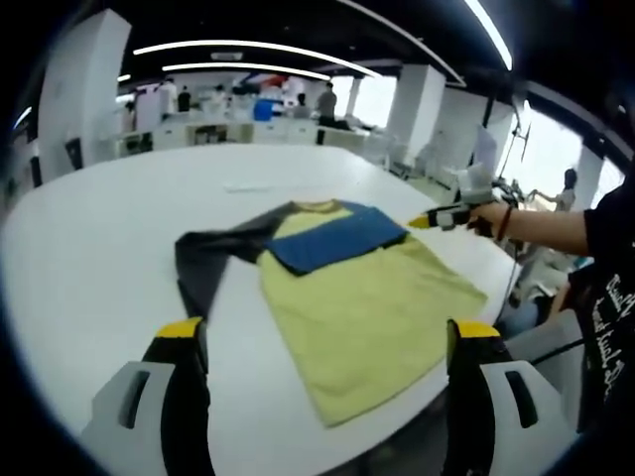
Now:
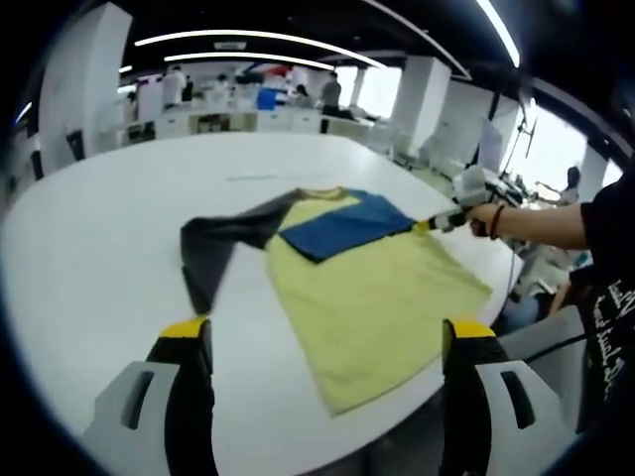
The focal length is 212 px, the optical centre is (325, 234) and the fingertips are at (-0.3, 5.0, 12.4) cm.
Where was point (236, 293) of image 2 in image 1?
[230, 306]
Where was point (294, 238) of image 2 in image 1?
[285, 251]
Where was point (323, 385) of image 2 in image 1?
[316, 397]
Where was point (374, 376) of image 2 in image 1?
[368, 387]
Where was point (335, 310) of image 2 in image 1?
[327, 322]
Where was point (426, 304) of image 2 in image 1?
[420, 314]
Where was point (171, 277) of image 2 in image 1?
[165, 288]
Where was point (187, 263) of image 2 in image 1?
[181, 276]
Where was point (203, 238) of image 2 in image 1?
[197, 252]
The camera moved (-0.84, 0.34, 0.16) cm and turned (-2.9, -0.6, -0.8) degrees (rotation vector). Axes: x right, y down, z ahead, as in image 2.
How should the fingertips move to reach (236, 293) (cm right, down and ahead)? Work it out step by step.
In image 1: (230, 306)
Lens distortion: too large to triangulate
Estimated depth ≈ 25.2 cm
Right of the camera ≈ -11.7 cm
Down from the camera ≈ 7.7 cm
Offset = (right, down, depth) − fingertips = (-11.7, 7.7, 25.2) − (-0.3, 5.0, 12.4) = (-11.4, 2.7, 12.8) cm
Between the fingers? no
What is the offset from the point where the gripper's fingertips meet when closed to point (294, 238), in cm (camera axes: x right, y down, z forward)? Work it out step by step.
In image 1: (285, 251)
Lens distortion: small
Corrected for the turn = (285, 251) rotated by (2.9, 0.6, 0.8) degrees = (287, 240)
Parallax in x = 287 − 294 = -7 px, too small to triangulate
Estimated depth ≈ 35.2 cm
Right of the camera ≈ -5.3 cm
Down from the camera ≈ 0.6 cm
Offset = (right, down, depth) − fingertips = (-5.3, 0.6, 35.2) − (-0.3, 5.0, 12.4) = (-5.0, -4.4, 22.8) cm
Between the fingers? no
